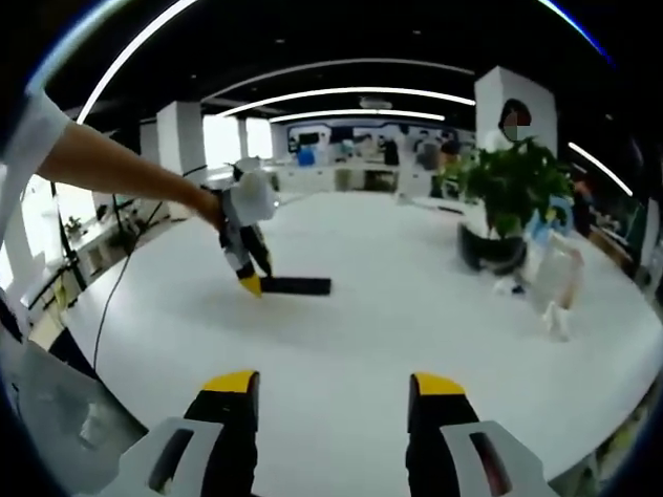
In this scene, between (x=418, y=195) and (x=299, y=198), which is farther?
(x=418, y=195)

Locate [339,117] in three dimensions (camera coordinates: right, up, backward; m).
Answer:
(0.202, 3.465, -5.131)

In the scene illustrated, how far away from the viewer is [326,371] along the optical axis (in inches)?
9.10

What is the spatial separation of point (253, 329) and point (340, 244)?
1.031ft

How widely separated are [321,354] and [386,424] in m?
0.12

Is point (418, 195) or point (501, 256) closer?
point (501, 256)

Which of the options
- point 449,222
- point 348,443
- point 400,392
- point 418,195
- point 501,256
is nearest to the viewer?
point 348,443

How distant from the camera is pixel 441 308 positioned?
31.7 centimetres

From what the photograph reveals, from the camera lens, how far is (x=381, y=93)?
4595 millimetres

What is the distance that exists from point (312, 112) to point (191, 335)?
20.341ft

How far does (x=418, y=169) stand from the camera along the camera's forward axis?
274.4 centimetres

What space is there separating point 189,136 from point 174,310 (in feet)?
14.96

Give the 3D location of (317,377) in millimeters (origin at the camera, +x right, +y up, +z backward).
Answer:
(-17, -148, -224)

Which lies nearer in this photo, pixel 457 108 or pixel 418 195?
pixel 418 195

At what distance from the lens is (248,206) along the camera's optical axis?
0.29 metres

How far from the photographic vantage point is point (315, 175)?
2.74 m

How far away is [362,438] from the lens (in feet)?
0.50

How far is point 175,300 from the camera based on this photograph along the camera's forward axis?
35.7cm

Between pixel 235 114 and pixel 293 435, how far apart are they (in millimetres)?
6660

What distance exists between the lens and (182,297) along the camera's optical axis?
0.37 metres

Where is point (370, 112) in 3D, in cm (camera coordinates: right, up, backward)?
(99.9, 354.5, -491.0)

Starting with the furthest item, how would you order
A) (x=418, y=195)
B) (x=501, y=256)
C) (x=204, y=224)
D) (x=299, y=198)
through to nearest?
(x=418, y=195), (x=299, y=198), (x=204, y=224), (x=501, y=256)

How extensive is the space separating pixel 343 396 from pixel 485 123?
3.78 m
